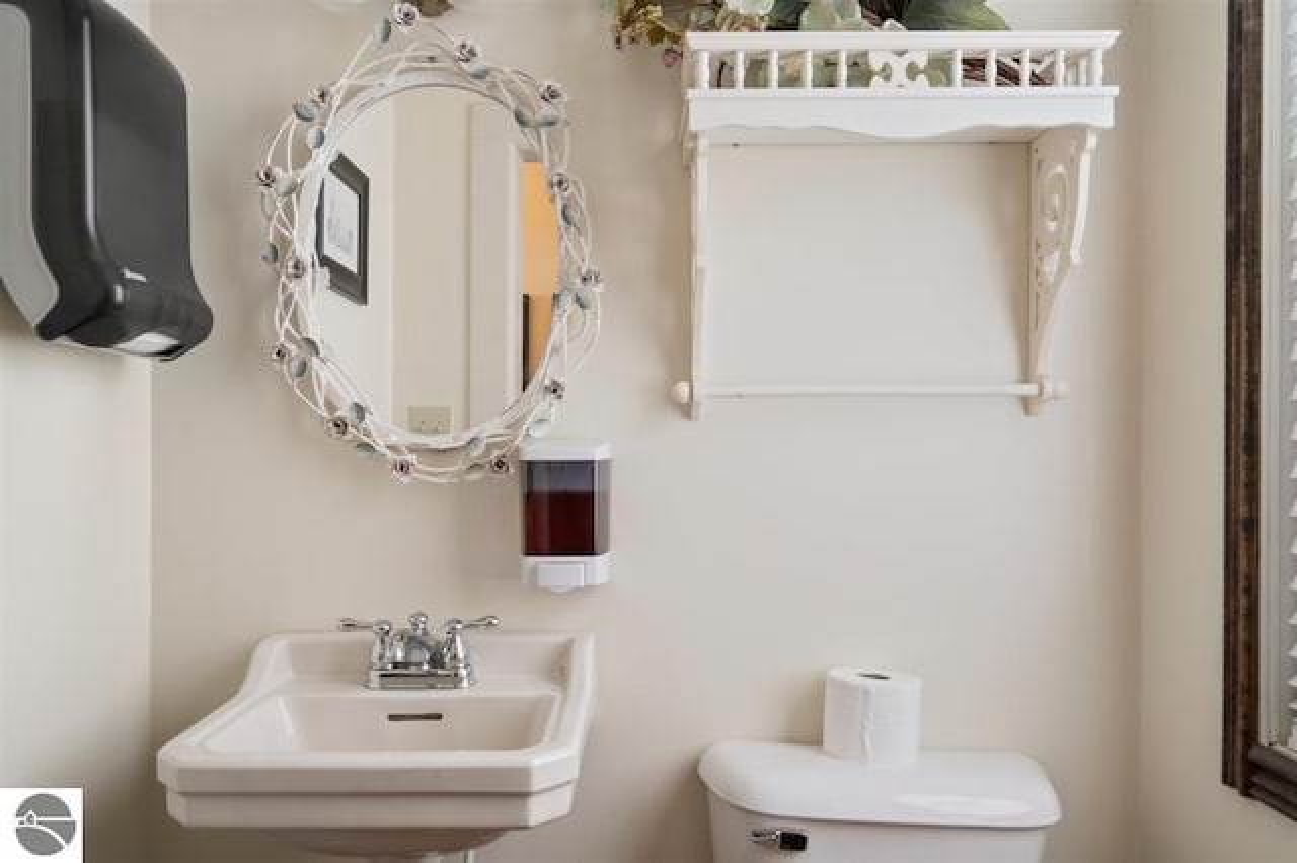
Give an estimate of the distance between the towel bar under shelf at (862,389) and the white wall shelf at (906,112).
0.38 metres
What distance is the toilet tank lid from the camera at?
2.04 metres
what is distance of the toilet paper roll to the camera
2.09 metres
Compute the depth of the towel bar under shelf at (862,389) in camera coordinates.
2.13 metres
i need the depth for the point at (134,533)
2.16 metres
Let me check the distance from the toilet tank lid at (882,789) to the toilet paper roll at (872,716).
0.10 metres
